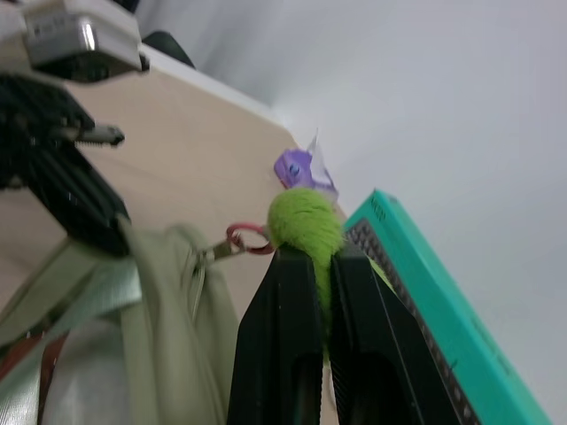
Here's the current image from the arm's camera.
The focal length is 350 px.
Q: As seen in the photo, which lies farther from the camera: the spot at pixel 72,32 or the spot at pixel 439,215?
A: The spot at pixel 439,215.
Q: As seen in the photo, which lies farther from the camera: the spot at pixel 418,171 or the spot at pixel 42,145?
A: The spot at pixel 418,171.
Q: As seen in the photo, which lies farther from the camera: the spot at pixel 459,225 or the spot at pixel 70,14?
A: The spot at pixel 459,225.
